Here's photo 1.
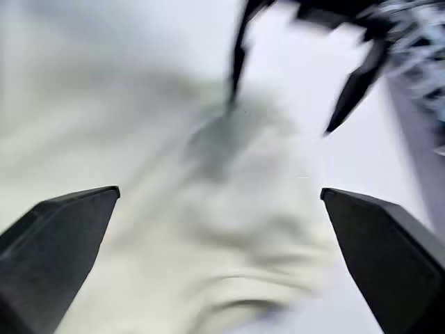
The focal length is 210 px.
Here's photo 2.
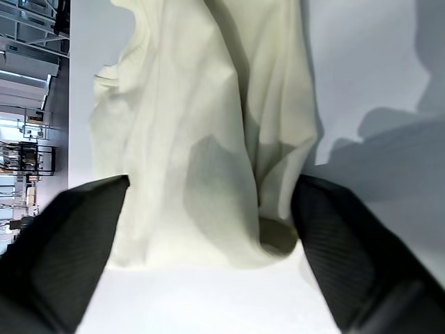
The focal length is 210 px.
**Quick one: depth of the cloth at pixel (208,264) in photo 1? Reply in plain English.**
I'd say 15.8 cm.

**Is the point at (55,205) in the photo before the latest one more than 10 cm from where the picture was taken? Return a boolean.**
False

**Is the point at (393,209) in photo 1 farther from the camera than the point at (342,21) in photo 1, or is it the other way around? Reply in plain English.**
The point at (342,21) in photo 1 is farther.

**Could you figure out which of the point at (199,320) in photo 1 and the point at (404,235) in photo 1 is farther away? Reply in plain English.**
The point at (199,320) in photo 1 is the farther one.

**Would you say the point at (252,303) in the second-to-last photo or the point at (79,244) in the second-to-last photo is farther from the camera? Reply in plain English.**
The more distant is the point at (252,303) in the second-to-last photo.

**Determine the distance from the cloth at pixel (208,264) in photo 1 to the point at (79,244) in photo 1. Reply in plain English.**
10.3 cm

